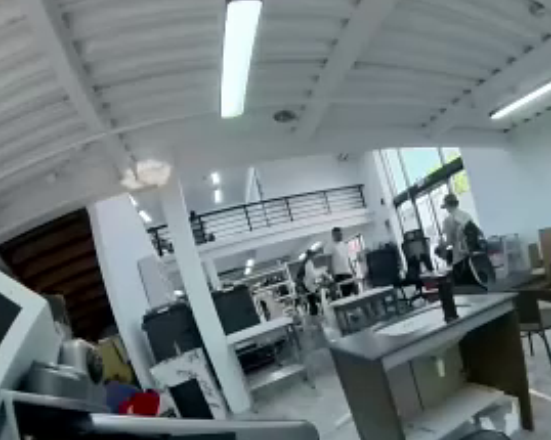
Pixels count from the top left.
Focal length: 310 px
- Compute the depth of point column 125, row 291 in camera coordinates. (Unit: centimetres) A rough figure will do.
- Around 380 cm.
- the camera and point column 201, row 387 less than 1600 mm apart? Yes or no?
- No.
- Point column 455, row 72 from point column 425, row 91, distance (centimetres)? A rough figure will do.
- Around 41 cm.
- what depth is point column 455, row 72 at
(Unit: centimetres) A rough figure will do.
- Around 298 cm.
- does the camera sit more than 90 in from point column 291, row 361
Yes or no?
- Yes.
